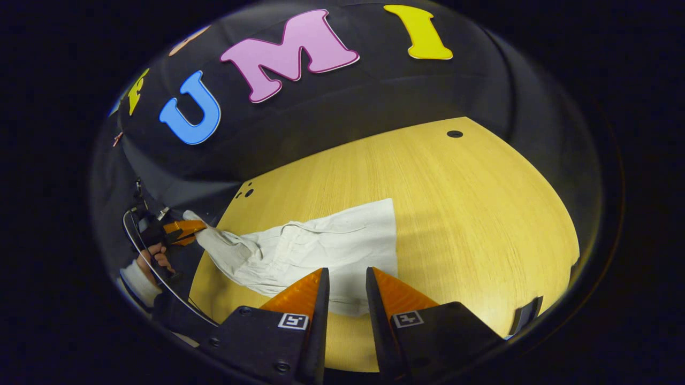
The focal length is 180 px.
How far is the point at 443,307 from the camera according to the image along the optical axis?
6.5 centimetres

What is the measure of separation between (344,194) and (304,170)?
10.44 inches

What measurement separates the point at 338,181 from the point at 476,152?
15.92 inches

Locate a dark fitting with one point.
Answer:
[527, 313]

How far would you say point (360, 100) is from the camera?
45.8cm

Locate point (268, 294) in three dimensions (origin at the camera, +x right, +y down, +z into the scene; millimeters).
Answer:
(-152, 225, 272)

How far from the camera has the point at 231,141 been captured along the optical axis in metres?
0.53

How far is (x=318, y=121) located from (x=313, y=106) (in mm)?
68

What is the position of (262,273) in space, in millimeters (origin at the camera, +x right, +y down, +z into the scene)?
(-178, 192, 313)

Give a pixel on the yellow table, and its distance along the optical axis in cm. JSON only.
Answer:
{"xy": [471, 214], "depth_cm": 24.2}

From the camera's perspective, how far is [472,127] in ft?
1.39

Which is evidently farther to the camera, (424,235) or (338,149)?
(338,149)

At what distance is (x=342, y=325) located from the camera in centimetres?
19.3

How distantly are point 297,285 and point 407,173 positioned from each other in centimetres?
36.4

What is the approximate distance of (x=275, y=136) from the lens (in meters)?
0.55

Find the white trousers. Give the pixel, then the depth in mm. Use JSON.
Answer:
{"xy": [321, 246], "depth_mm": 314}

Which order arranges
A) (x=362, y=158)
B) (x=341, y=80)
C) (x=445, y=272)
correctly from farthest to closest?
(x=362, y=158) > (x=341, y=80) > (x=445, y=272)

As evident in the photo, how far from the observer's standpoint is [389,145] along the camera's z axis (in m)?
0.52

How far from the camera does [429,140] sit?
1.489 ft

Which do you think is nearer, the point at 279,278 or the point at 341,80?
the point at 279,278
